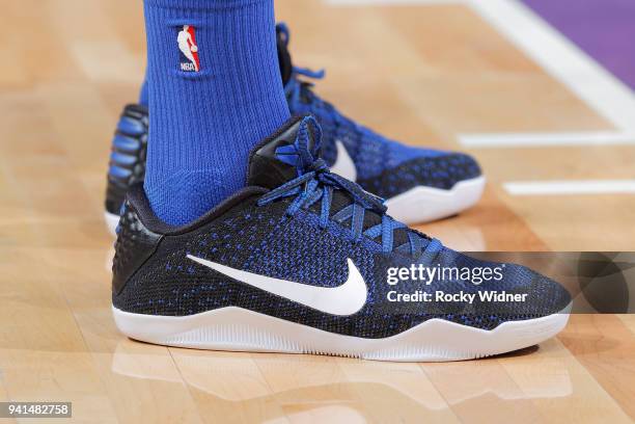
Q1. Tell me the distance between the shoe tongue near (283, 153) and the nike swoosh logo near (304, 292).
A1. approx. 10 centimetres

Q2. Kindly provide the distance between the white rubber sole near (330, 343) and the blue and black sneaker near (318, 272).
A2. approx. 5 centimetres

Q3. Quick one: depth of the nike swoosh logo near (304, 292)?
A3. approx. 129 centimetres

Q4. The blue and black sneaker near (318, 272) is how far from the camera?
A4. approx. 129 centimetres

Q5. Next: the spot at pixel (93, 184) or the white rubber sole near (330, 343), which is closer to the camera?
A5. the white rubber sole near (330, 343)

